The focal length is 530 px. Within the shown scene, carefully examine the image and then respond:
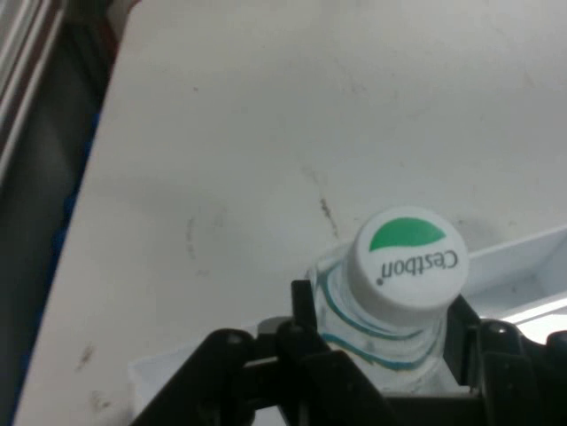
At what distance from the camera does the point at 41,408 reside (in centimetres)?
39.7

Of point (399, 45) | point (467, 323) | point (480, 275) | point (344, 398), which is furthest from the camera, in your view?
point (399, 45)

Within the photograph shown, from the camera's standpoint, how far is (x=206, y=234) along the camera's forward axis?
0.46 m

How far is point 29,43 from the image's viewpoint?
1.983 ft

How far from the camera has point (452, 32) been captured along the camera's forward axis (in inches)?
22.24

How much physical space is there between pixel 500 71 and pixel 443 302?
1.524 ft

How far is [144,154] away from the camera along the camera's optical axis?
506 mm

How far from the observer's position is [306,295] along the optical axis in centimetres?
15.8

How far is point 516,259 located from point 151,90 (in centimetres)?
37.7

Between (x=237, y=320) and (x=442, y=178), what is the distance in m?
0.22

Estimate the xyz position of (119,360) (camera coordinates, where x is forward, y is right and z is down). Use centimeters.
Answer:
(41.1, -12.5, 11.3)

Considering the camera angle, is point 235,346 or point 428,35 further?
point 428,35

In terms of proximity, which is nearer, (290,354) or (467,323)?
(290,354)

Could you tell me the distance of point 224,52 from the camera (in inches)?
22.44

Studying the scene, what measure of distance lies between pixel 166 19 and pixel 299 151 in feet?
0.79

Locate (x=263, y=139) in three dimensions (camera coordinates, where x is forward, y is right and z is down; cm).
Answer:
(50.7, -1.9, -6.9)

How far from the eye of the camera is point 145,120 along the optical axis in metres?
0.53

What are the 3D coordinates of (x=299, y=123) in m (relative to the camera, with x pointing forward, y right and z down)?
(0.514, 0.014, -0.085)

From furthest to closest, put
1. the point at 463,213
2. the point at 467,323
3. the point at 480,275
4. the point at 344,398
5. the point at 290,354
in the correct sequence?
the point at 463,213
the point at 480,275
the point at 467,323
the point at 290,354
the point at 344,398

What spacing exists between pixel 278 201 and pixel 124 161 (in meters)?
0.15

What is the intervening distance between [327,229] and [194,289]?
0.398 ft

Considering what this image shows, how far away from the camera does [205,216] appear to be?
1.537 feet

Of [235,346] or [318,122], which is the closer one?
[235,346]
